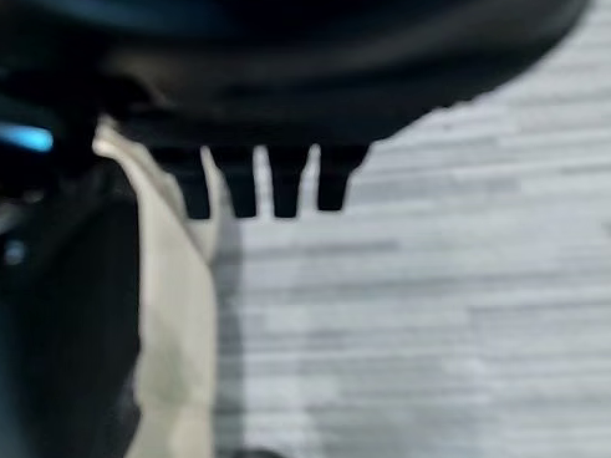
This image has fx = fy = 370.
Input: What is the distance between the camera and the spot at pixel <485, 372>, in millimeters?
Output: About 561 mm
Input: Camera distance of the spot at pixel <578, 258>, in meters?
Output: About 0.611 m
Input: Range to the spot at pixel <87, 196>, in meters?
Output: About 0.062 m
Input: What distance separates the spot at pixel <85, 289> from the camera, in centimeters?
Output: About 6.6 cm
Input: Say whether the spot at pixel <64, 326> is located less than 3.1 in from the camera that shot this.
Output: Yes
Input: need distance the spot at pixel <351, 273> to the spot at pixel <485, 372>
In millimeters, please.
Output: About 235 mm
